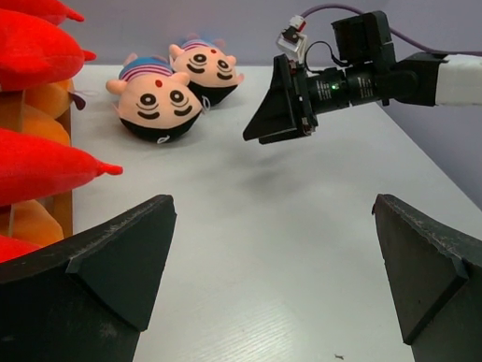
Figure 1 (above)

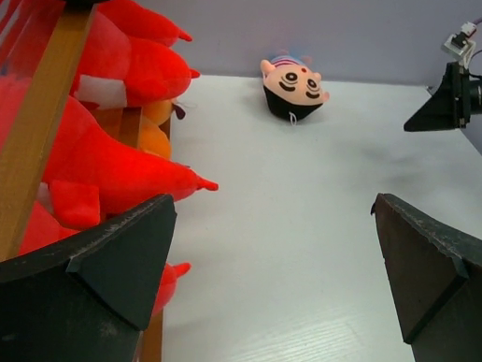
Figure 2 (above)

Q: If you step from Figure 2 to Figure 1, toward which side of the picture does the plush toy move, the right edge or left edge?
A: left edge
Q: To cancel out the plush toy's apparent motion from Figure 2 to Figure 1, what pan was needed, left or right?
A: left
